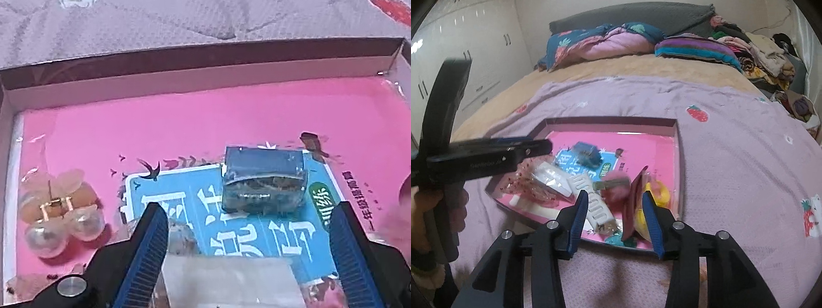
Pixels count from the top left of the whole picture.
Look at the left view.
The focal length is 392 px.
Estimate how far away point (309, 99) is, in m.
0.28
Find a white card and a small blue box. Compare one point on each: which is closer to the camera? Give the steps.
White card: at (234, 295), depth ≈ 15.8 cm
Small blue box: at (261, 180), depth ≈ 19.7 cm
Compare the depths: 15.8 < 19.7
Closer: white card
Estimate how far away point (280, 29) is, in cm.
32.1
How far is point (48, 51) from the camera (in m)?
0.26
